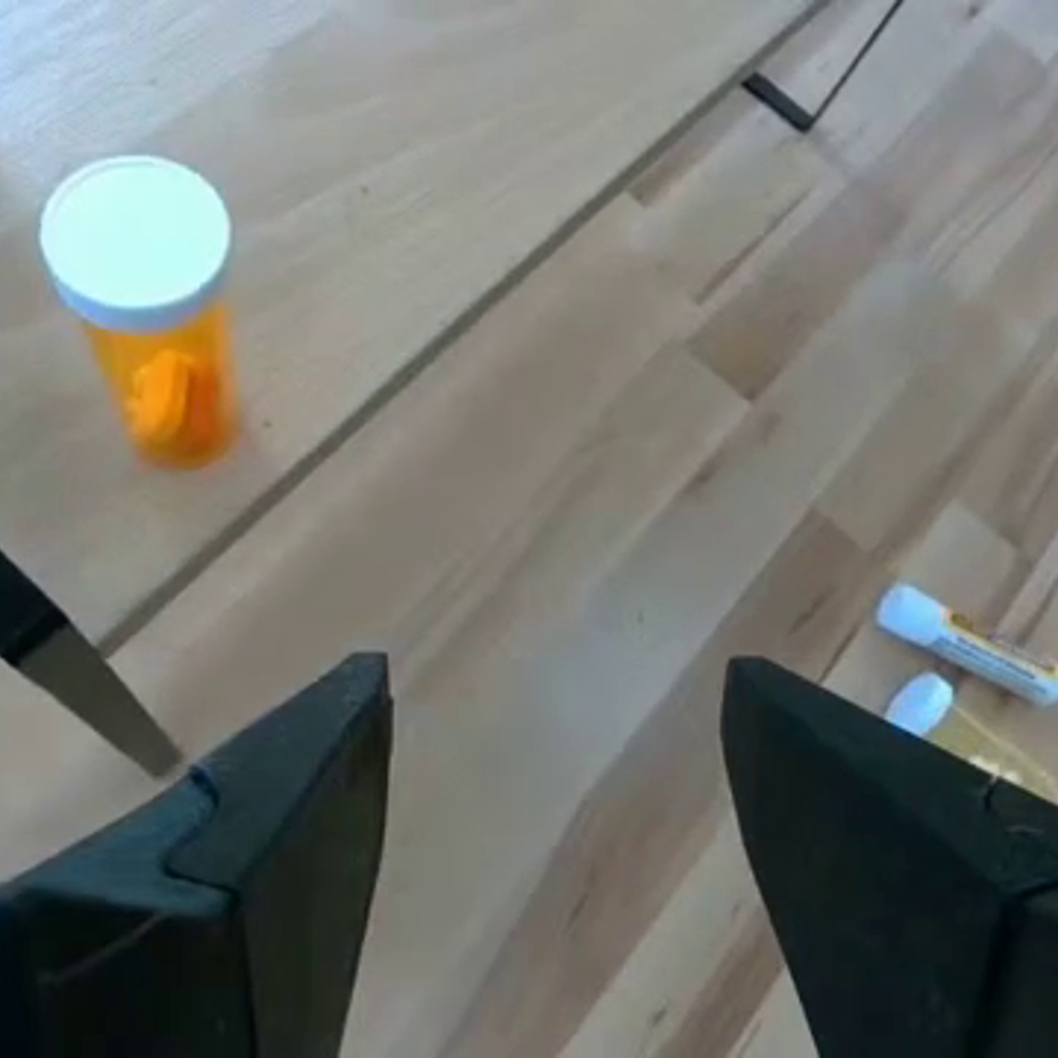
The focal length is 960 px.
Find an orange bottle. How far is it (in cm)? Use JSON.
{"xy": [133, 230], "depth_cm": 13.5}
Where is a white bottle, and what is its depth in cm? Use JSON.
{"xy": [915, 615], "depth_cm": 36.3}
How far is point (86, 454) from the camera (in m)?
0.186
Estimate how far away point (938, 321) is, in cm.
42.6
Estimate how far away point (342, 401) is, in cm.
20.0
